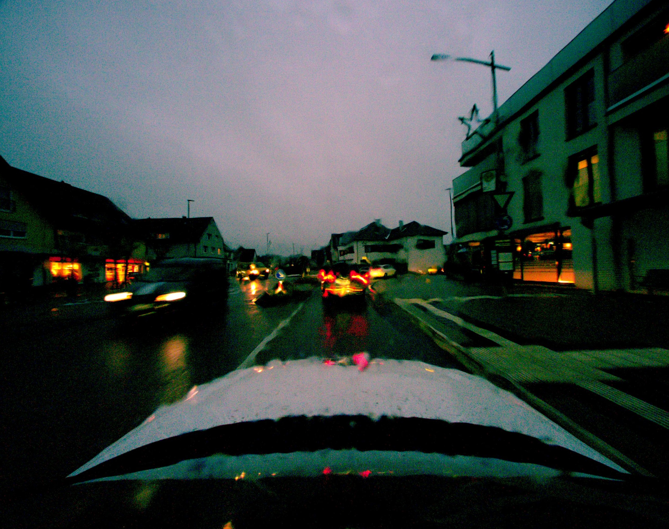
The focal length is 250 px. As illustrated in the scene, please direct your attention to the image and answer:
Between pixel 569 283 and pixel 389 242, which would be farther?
pixel 389 242

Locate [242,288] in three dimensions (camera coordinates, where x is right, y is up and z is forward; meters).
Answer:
(-6.41, -1.65, 16.58)

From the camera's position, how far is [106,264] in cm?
2958

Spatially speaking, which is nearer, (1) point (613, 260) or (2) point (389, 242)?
(1) point (613, 260)

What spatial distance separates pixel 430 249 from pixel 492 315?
45351mm

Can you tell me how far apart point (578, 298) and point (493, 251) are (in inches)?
332

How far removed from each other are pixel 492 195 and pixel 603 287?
614cm

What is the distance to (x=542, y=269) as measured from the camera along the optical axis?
1288 cm

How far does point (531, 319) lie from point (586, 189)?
354 inches

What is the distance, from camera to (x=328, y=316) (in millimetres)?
9547

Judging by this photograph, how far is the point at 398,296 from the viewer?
10.3 meters

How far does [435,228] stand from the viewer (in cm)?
4992

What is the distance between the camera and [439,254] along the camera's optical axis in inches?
1929

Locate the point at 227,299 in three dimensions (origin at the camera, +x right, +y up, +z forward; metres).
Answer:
(-4.57, -1.46, 10.21)

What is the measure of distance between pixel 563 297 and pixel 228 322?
10.4m

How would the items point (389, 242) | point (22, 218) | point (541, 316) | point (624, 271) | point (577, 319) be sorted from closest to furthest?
point (577, 319)
point (541, 316)
point (624, 271)
point (22, 218)
point (389, 242)

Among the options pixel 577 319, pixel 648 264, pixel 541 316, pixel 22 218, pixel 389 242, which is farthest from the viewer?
pixel 389 242

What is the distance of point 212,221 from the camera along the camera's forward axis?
54390 mm

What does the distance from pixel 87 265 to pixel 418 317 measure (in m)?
36.2

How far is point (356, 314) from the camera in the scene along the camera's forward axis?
7.69 metres

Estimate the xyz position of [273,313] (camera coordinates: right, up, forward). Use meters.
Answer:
(-2.09, -1.57, 7.94)

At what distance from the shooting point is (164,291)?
679cm

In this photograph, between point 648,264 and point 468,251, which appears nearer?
point 648,264
